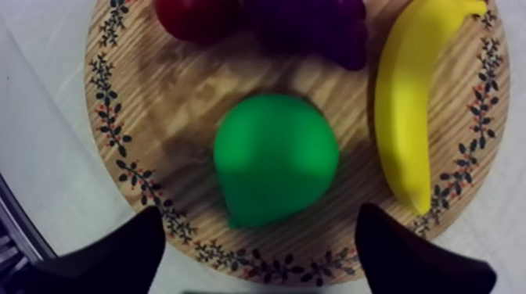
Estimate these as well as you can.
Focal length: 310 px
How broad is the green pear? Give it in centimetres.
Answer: 6 cm
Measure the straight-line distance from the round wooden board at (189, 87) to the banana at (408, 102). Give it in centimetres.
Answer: 13 cm
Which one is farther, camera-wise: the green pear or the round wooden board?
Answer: the round wooden board
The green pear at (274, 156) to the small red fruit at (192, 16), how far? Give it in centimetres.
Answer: 9 cm
